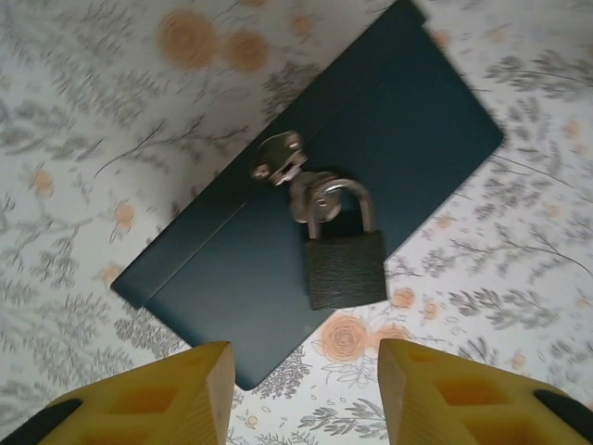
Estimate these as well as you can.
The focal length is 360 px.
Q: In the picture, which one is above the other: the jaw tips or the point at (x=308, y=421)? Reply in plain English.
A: In the picture, the jaw tips are above the point at (x=308, y=421).
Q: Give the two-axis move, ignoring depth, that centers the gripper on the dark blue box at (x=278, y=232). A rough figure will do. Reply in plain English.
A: Needs 11 millimeters to the left and 4 millimeters up to point at the dark blue box at (x=278, y=232).
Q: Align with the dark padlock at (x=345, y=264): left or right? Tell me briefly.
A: I'm going with right.
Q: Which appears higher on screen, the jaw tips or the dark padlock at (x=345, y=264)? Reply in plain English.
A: In the photo, the dark padlock at (x=345, y=264) appears higher than the jaw tips.
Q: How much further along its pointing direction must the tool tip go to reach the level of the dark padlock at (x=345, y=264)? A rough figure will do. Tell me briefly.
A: Close to 49 millimeters.
